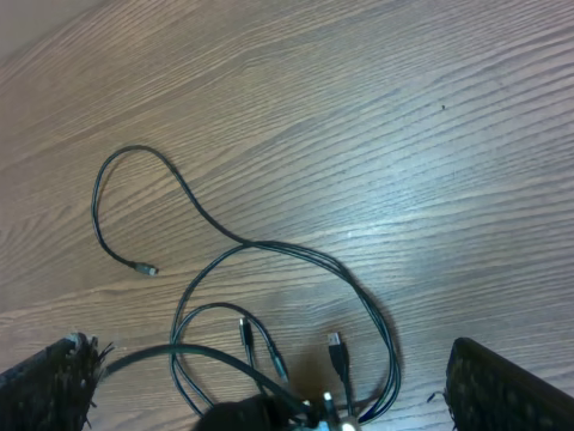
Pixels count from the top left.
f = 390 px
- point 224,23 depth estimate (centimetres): 45.6
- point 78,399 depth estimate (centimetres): 8.3
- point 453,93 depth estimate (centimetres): 37.3
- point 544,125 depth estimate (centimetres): 34.9
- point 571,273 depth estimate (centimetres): 34.0
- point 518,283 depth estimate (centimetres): 35.3
